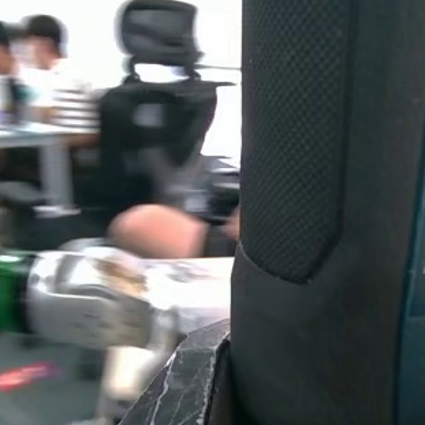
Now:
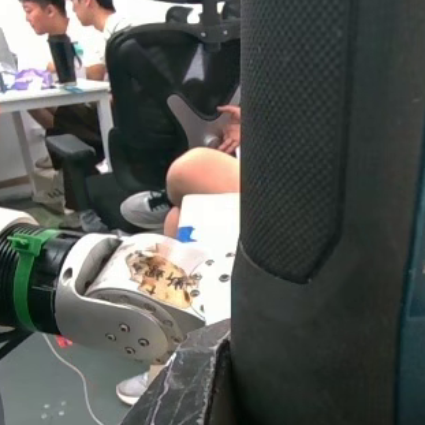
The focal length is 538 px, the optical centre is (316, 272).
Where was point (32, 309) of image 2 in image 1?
moved
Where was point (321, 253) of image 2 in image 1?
on the gripper
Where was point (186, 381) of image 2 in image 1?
on the gripper
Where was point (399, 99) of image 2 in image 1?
on the gripper
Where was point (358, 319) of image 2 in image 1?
on the gripper
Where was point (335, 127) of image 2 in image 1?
on the gripper
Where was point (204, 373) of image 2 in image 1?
on the gripper
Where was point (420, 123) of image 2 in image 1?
on the gripper
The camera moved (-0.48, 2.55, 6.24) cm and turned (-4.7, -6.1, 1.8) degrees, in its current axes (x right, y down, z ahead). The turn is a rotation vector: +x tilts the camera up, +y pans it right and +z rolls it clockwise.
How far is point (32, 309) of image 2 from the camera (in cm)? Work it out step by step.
Same point in image 1: it moved, so can't triangulate
Depth: about 26.5 cm
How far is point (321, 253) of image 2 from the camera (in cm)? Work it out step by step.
Same point in image 1: it moves with the camera, so can't triangulate
Depth: about 6.0 cm
